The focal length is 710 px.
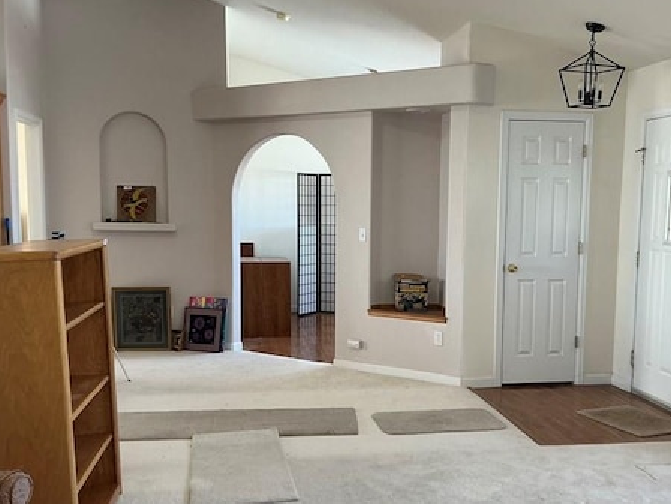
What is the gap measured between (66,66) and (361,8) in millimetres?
2958

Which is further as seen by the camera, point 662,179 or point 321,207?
point 321,207

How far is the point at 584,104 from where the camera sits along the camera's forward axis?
4682 mm

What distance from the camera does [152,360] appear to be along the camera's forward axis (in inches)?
255

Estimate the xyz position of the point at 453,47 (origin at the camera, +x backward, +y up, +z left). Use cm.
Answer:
(-571, 163, -95)

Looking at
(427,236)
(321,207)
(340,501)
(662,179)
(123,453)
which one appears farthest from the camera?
(321,207)

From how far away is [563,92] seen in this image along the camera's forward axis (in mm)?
5318

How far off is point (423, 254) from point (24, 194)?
381cm

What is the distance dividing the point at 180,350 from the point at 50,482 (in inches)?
172

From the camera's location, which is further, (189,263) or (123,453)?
(189,263)

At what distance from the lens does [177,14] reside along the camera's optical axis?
23.0 feet

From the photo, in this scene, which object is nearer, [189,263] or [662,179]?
[662,179]

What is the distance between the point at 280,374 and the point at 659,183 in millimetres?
3326

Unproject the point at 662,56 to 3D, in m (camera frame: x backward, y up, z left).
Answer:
(-4.80, 1.34, -2.25)

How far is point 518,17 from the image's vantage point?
16.4ft

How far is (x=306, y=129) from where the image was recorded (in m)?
6.42

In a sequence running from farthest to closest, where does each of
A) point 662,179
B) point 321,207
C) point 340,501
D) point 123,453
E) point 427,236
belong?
point 321,207, point 427,236, point 662,179, point 123,453, point 340,501

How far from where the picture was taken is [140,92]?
22.9 feet

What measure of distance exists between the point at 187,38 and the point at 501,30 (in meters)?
3.16

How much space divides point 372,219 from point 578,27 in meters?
2.23

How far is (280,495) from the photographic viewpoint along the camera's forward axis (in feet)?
11.0

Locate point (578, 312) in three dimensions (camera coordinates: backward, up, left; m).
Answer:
(-5.46, -0.48, -1.93)

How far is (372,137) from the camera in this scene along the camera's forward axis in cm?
600
